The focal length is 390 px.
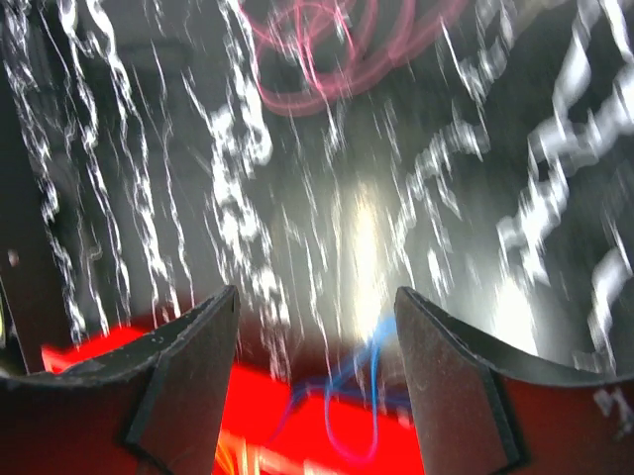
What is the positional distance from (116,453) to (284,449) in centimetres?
22.7

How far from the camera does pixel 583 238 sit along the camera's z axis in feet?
0.681

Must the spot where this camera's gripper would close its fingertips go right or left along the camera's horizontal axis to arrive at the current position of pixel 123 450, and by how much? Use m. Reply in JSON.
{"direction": "left", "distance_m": 0.031}

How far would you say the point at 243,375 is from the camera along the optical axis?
1.157 ft

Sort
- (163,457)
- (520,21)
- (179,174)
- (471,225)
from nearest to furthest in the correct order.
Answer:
(163,457) < (520,21) < (471,225) < (179,174)

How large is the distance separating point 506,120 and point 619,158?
0.057 m

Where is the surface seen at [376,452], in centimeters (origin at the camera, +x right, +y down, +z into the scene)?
(3.9, 14.6, 26.7)

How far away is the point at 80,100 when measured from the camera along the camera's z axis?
0.358 meters

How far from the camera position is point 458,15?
205mm

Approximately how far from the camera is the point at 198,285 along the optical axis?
35.6 centimetres

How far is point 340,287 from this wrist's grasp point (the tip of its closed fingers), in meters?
0.140

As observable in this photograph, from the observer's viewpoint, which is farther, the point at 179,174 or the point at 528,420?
the point at 179,174

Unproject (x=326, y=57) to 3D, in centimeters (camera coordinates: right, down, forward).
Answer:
(0.3, -11.6, 24.3)

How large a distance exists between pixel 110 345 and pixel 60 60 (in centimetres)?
27.8

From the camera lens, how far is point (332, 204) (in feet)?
0.888

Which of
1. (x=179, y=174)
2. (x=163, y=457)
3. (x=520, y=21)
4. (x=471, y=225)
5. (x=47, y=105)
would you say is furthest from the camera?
(x=47, y=105)

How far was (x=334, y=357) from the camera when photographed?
12.14 inches

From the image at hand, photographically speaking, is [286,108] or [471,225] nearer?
[471,225]

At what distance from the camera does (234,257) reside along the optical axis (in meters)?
0.326

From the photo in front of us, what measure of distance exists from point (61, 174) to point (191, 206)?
0.595ft

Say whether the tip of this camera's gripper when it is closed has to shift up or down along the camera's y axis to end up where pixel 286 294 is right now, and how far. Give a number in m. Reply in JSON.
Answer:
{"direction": "down", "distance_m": 0.023}

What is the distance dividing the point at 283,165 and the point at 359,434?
20.4 centimetres

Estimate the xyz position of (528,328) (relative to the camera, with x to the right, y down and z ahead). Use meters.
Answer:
(0.126, 0.053, 0.234)

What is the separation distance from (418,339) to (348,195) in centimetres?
16.3

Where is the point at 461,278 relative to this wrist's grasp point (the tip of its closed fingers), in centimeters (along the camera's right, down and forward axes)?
(9.0, 0.4, 9.5)

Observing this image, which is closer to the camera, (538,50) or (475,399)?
(475,399)

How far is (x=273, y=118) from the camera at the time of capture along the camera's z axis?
0.272m
